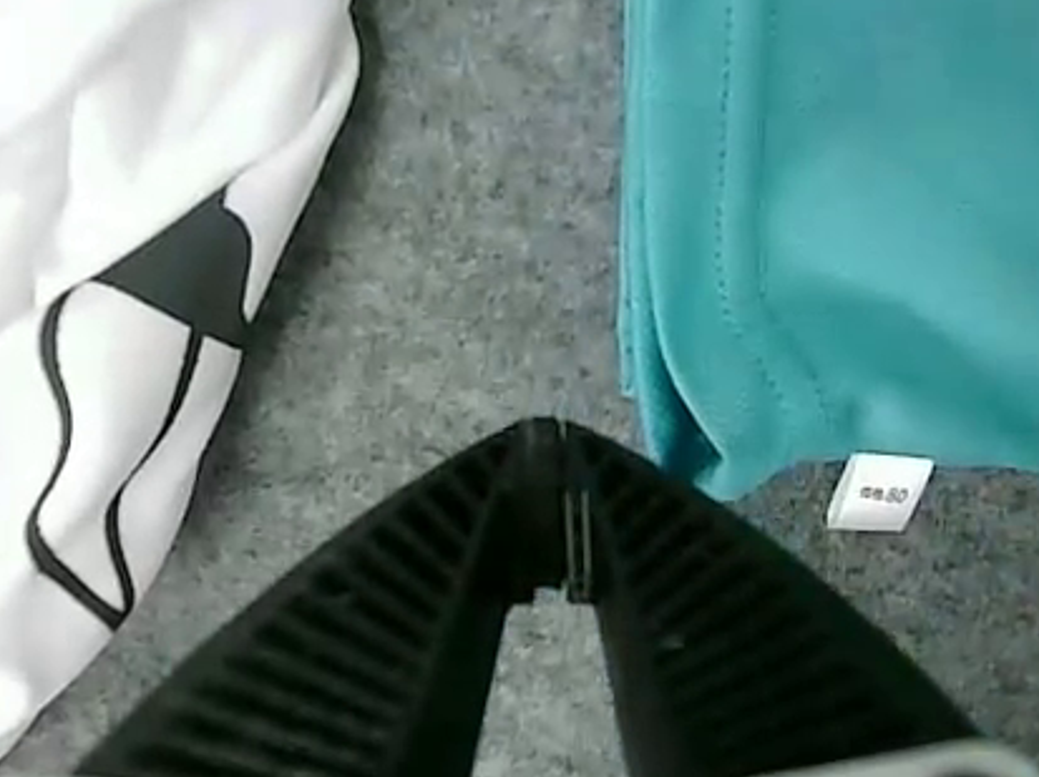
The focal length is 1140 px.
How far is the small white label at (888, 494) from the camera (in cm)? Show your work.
True size: about 1.6 cm
Edges: (832, 491), (923, 497)
Size in the image = sqrt((923 - 832)^2 + (497 - 491)^2) = 91 px
Depth = focal length * true size / size in the image = 1140 * 1.6 / 91 = 20.0 cm
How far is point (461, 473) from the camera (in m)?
0.12
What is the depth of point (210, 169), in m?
0.16
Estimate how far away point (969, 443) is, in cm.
18.7
